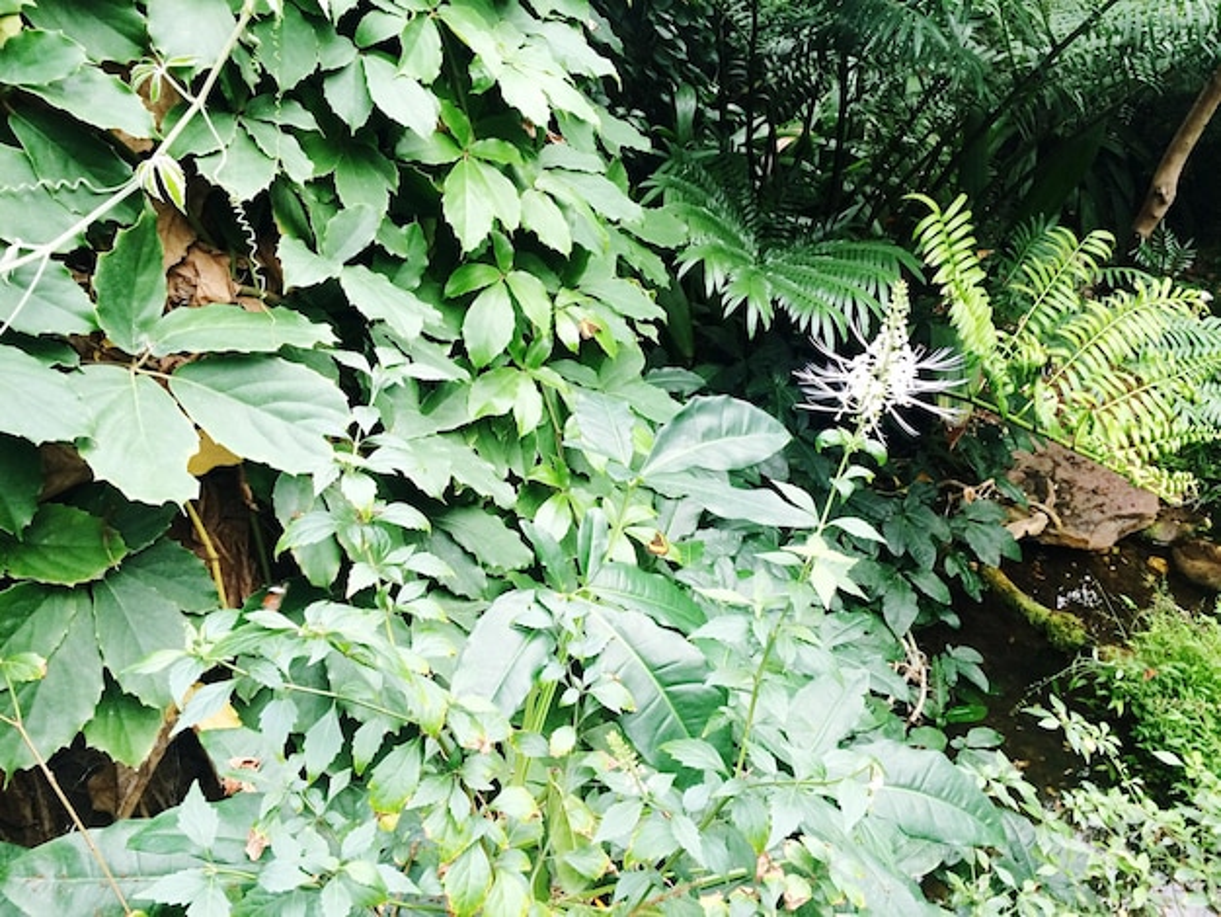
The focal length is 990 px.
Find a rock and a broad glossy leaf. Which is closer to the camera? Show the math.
Rock: pixel (1081, 498), depth ≈ 219.4 cm
Broad glossy leaf: pixel (235, 330), depth ≈ 85.3 cm
Depths: 85.3 < 219.4
Answer: broad glossy leaf
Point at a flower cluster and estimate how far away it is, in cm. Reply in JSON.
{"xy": [882, 375], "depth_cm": 76.5}
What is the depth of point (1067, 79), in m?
1.711
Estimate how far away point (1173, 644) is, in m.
1.843
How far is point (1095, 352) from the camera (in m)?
1.583
